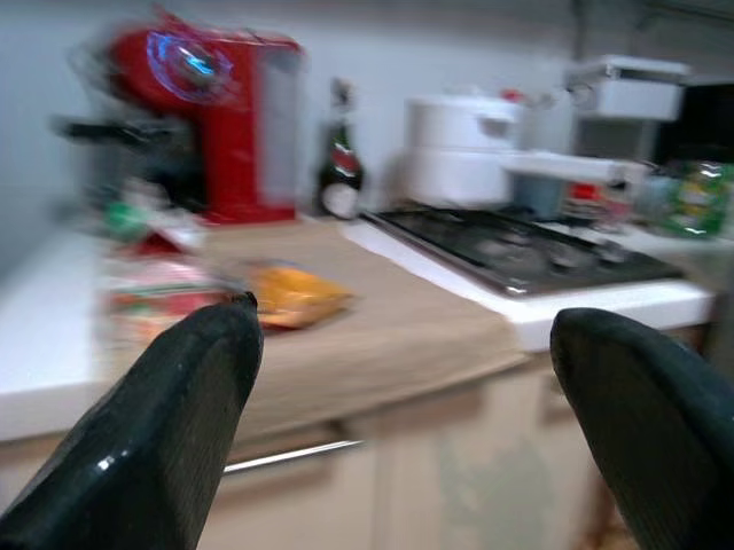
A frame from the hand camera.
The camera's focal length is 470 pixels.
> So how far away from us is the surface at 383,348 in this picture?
378 mm
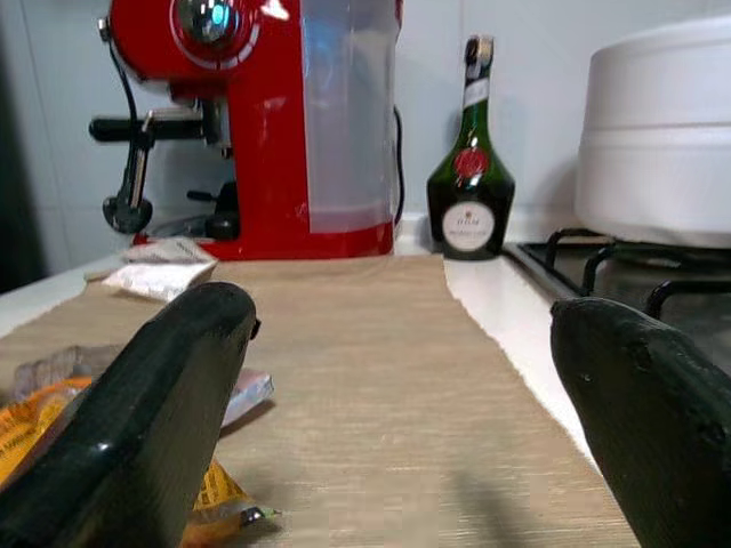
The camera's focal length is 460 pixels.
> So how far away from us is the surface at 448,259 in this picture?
514 mm
